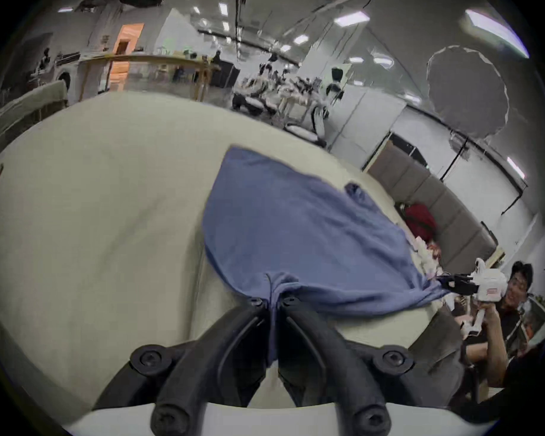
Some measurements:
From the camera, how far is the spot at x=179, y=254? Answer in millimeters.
164 millimeters
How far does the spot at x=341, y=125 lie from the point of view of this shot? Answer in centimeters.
305.5 centimeters
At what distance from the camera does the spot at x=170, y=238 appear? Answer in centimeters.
17.1 centimeters
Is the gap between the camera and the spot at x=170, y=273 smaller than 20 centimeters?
yes
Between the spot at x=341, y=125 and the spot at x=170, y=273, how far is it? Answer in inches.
152.2 inches
